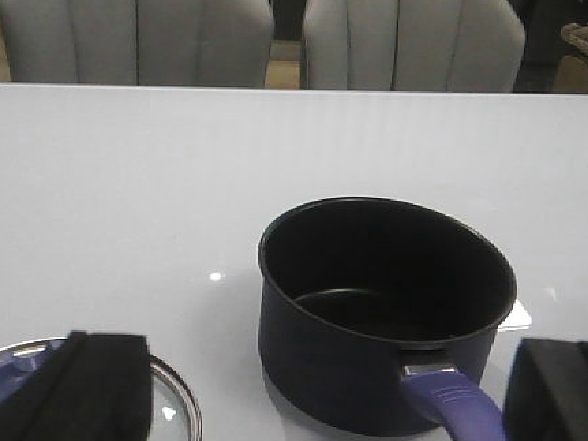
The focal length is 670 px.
Q: What is the distance between the camera and the surface at x=336, y=204? Roughly is fine.
A: 0.5 m.
Q: What distance separates the surface at x=153, y=49 from the camera? Roughly is fine.
A: 1.3 m.
Q: Tell me how far it is between the surface at x=153, y=49 and the surface at x=257, y=51. Roughly is fine.
A: 0.2 m.
Q: Which one is farther, camera-wise: the surface at x=72, y=340 or the surface at x=461, y=23?
A: The surface at x=461, y=23.
Q: Please compute the straight-line distance between the surface at x=336, y=204 and the surface at x=461, y=23. Roughly is fine.
A: 1.0 m.
Q: I'd like the distance from the camera to the surface at x=400, y=59. Roughly is fine.
A: 1.4 m.
